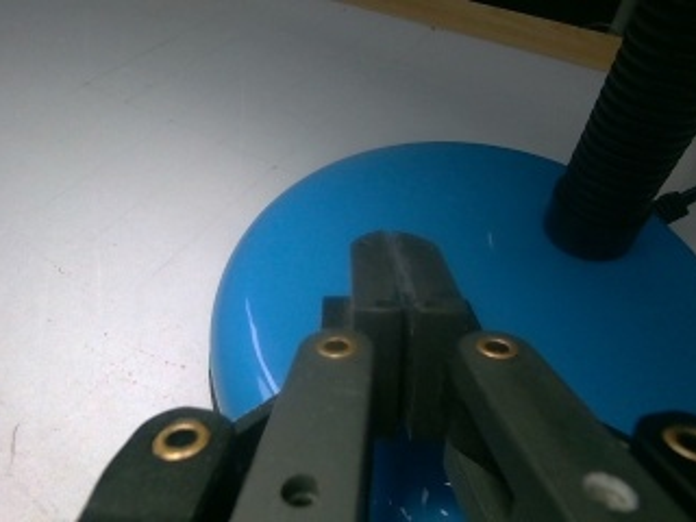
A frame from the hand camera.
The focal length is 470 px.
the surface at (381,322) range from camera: 78mm
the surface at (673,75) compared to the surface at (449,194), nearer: The surface at (673,75)
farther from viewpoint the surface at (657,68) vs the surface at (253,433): The surface at (657,68)
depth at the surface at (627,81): 99mm
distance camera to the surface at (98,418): 126mm
